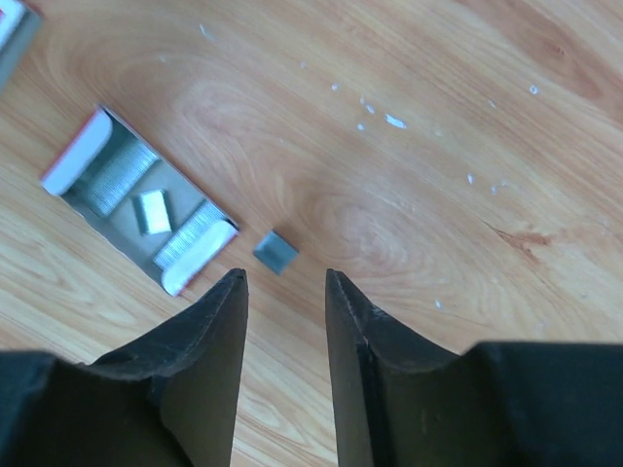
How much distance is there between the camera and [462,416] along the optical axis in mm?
41

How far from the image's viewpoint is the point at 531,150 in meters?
0.169

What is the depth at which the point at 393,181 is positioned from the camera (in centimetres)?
16.9

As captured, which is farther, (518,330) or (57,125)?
(518,330)

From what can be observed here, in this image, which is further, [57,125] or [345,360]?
[57,125]

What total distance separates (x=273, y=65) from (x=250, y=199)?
52 mm

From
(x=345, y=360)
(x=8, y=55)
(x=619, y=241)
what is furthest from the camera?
(x=619, y=241)

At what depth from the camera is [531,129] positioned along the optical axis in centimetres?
16.8

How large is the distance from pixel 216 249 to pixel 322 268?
0.147 feet

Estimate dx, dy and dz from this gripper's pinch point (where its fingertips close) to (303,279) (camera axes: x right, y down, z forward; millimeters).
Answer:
(12, 2, 27)

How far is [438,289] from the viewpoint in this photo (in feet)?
0.592

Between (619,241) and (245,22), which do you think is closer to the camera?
(245,22)

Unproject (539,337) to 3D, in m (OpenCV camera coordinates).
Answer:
(0.100, 0.045, 0.188)

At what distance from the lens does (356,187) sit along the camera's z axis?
0.553 ft

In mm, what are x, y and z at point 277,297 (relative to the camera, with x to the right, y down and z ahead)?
(-14, 27, 177)

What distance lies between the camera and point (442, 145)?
0.548 ft

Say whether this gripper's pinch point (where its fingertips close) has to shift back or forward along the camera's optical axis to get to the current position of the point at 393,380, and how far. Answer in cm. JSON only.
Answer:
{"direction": "back", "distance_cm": 9.5}

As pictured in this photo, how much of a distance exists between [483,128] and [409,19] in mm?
50

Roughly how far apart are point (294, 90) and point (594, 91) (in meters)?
0.115

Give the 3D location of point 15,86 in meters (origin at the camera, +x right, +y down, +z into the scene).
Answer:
(-0.114, -0.057, 0.152)

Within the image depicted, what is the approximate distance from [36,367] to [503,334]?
0.190 metres

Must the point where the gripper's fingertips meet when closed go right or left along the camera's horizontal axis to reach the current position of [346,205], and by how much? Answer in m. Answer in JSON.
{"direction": "right", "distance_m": 0.029}

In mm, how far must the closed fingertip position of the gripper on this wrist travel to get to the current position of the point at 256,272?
27

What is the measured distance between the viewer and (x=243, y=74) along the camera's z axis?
0.513 ft

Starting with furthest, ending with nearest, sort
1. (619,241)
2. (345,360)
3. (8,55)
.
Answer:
1. (619,241)
2. (8,55)
3. (345,360)

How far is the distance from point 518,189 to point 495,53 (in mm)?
53

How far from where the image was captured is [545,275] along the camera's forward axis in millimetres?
182
